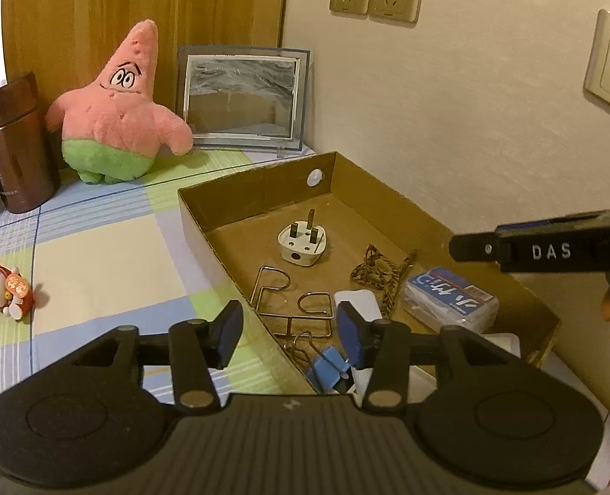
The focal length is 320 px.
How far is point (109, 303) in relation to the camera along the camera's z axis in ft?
0.87

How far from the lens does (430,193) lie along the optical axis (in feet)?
1.25

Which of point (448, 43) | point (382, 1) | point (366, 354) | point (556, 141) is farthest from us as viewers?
point (382, 1)

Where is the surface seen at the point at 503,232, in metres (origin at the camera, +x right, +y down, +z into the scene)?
(0.112, -0.007, 0.157)

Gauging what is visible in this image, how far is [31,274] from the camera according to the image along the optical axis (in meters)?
0.27

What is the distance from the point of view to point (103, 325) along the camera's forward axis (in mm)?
247

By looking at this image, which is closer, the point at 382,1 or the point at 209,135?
the point at 382,1

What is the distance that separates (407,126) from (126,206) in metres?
0.38

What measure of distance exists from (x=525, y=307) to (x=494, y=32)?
27.3 cm

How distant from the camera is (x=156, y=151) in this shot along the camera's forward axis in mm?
411

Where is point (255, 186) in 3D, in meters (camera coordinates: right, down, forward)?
(-0.056, -0.069, 0.359)

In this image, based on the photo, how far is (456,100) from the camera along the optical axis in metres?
0.30

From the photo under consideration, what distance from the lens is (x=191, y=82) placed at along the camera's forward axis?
45.2 cm

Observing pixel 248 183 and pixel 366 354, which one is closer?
pixel 366 354

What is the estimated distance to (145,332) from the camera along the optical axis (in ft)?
0.82

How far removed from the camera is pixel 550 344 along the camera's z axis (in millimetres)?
198

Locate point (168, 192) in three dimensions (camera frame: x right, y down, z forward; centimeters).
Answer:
(-18.6, -7.4, 40.9)

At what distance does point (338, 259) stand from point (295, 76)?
317mm

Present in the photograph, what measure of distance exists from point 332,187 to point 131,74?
13.24 inches

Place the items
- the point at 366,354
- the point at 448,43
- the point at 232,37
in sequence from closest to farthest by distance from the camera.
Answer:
the point at 366,354 → the point at 448,43 → the point at 232,37

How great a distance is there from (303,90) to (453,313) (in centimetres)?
40.5

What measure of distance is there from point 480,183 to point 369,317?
0.643 ft

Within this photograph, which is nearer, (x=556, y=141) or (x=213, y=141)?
(x=556, y=141)
